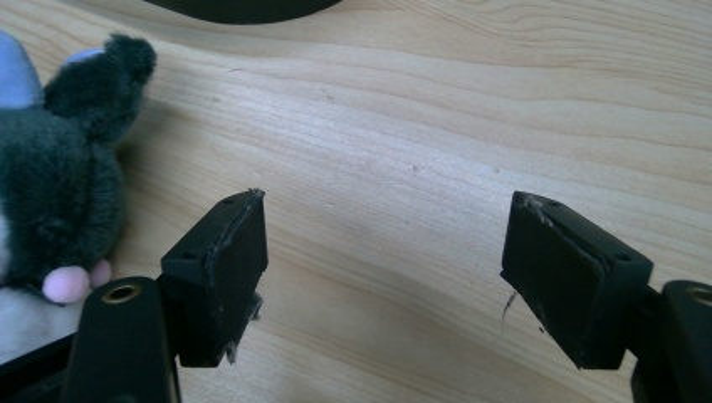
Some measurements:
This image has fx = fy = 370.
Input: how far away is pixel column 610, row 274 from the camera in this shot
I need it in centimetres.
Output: approx. 6.5 cm
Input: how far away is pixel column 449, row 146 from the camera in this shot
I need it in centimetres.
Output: approx. 14.9 cm
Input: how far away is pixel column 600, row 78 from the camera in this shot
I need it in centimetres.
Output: approx. 15.9 cm
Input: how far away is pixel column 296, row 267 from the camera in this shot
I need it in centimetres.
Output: approx. 13.5 cm
